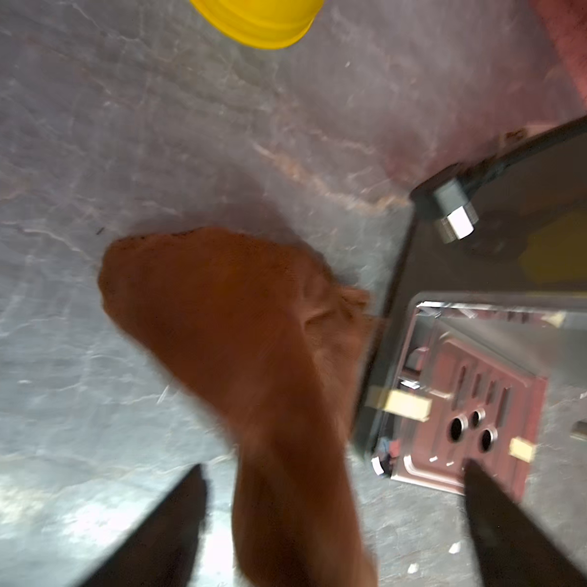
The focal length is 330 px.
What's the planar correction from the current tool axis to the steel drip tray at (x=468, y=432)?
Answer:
Right: 9.7 centimetres, down: 10.4 centimetres
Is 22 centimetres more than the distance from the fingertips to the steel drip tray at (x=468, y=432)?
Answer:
Yep
